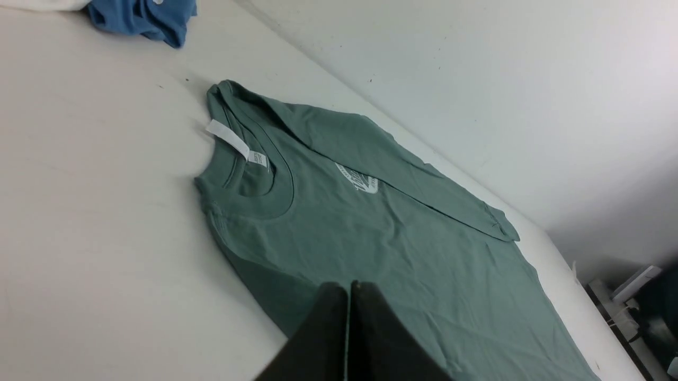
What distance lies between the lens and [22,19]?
367 mm

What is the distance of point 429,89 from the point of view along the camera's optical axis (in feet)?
2.94

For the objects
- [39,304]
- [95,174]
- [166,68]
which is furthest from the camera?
[166,68]

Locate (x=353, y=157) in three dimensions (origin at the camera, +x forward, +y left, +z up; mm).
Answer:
(627, -17, 51)

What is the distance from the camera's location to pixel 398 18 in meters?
0.79

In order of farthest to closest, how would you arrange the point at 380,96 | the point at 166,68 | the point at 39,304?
the point at 380,96
the point at 166,68
the point at 39,304

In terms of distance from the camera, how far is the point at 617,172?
1051 millimetres

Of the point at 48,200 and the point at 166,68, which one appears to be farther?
the point at 166,68

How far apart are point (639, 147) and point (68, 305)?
1082 mm

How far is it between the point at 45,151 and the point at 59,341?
0.425 ft

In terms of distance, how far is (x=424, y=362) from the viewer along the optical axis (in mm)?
80

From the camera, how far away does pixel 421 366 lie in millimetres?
78

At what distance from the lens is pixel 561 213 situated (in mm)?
1149

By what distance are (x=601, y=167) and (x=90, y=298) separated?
1056mm

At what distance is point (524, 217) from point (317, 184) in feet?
2.59

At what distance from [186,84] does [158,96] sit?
0.180 feet

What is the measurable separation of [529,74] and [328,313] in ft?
2.91

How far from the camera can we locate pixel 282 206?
1.435 feet

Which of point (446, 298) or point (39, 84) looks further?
point (446, 298)

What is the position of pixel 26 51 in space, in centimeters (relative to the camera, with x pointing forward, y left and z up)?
(34.7, 22.8, 10.5)

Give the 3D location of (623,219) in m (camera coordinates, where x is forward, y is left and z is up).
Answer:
(1.159, -0.682, -0.056)

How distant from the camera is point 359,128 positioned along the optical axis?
693mm

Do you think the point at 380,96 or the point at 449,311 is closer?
the point at 449,311
